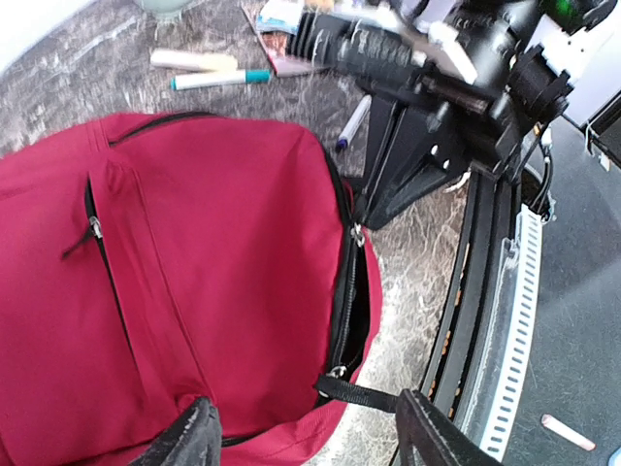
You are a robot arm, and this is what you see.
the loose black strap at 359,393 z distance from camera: 15.7 cm.
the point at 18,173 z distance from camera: 24.1 cm.
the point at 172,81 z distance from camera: 35.3 cm.
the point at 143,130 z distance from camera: 28.5 cm.
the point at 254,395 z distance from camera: 22.2 cm.
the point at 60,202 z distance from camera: 24.5 cm.
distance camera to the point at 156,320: 23.6 cm.
